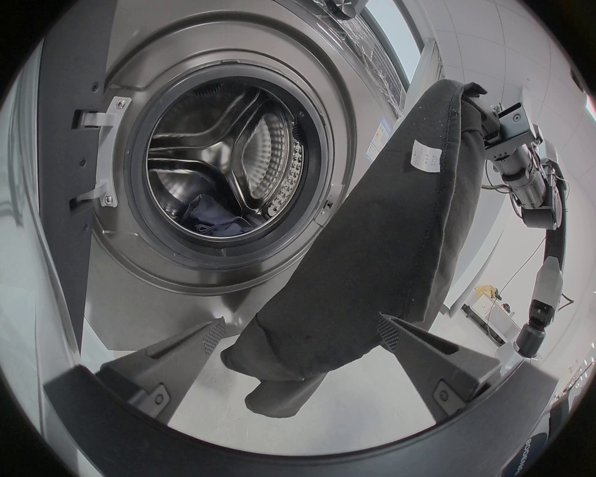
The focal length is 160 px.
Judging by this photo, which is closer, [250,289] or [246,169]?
[250,289]

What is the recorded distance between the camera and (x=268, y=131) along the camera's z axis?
0.484 m

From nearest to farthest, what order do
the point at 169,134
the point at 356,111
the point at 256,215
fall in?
the point at 356,111
the point at 169,134
the point at 256,215

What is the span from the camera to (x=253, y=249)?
317mm

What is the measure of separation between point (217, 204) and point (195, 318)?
0.292 meters

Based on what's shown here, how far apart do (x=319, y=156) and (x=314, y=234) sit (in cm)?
17.9

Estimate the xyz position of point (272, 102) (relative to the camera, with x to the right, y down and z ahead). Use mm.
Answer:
(-80, -427, 412)

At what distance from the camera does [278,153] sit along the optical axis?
0.546 m

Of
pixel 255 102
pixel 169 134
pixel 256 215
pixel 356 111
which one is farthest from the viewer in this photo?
pixel 256 215

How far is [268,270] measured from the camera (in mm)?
356

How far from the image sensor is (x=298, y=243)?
0.369 metres

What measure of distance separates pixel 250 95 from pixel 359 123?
34.4cm

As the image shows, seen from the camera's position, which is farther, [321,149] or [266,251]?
[266,251]

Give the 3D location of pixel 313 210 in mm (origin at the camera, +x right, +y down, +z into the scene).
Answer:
(32, -58, 334)

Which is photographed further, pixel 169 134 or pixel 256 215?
pixel 256 215

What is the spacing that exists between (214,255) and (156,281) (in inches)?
4.37

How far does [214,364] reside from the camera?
342 millimetres

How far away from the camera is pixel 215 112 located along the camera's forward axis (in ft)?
1.113

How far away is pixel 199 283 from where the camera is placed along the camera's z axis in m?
0.265

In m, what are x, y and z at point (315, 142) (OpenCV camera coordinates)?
(0.032, -0.170, 0.261)

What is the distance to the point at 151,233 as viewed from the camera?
177mm

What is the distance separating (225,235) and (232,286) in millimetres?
113

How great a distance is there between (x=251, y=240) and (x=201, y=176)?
0.268 meters
